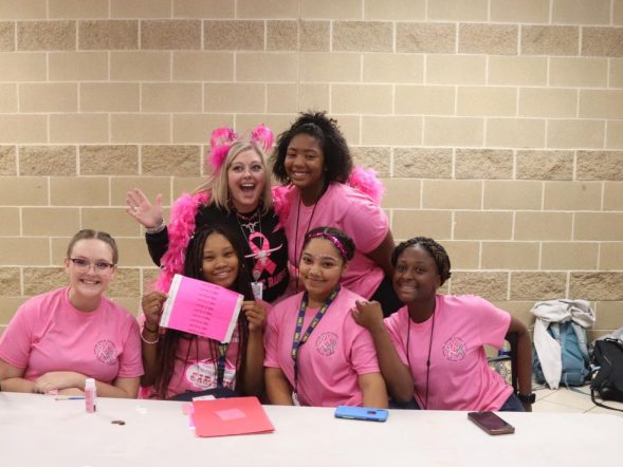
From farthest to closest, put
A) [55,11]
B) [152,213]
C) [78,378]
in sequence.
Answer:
[55,11], [152,213], [78,378]

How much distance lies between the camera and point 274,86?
4422 millimetres

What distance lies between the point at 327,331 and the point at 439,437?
55cm

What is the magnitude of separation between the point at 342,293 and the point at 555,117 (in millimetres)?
3001

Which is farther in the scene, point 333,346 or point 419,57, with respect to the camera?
point 419,57

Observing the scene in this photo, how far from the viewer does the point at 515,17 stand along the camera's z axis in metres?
4.47

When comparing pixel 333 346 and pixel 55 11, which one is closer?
pixel 333 346

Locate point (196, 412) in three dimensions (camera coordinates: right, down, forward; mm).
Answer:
(-306, 475, 1746)

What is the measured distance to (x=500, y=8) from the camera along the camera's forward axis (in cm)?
445

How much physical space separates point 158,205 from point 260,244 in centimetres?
44

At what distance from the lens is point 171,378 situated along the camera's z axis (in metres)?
2.19

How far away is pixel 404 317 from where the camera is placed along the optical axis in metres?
2.20

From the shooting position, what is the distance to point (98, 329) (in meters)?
2.13

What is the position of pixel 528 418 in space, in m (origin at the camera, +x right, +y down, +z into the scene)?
(0.57, 0.49, 1.78)

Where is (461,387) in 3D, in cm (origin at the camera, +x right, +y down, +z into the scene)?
(47, 49, 212)

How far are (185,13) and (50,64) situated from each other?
0.97 meters

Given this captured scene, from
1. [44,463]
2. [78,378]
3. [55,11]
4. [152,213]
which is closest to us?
[44,463]

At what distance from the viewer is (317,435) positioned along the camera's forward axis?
1.63 metres

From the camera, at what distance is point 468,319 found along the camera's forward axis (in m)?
2.17

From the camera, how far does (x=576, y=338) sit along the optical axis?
446cm

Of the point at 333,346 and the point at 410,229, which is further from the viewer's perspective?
the point at 410,229

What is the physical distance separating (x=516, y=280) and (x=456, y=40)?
1.67 m

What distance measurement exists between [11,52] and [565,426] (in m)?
4.12
